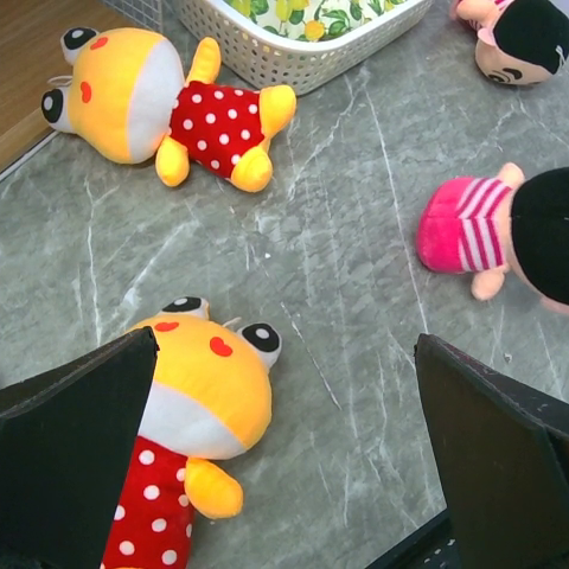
Should the end effector go left or right so it's aligned with the animal @ (x=129, y=101)?
For alignment with the animal @ (x=129, y=101), the direction of travel is left.

How much more forward travel do the fingers need to be level with the animal @ (x=129, y=101)?
Moving straight along its axis, the tool tip reaches the level of the animal @ (x=129, y=101) after 26.6 centimeters.

hmm, the dark-haired doll @ (x=567, y=225)... left of my hand or right?
The dark-haired doll @ (x=567, y=225) is positioned to the gripper's right.

Moving forward 40 centimeters along where it's aimed, does the hand stay short of the dark-haired doll @ (x=567, y=225)? True or false?
false

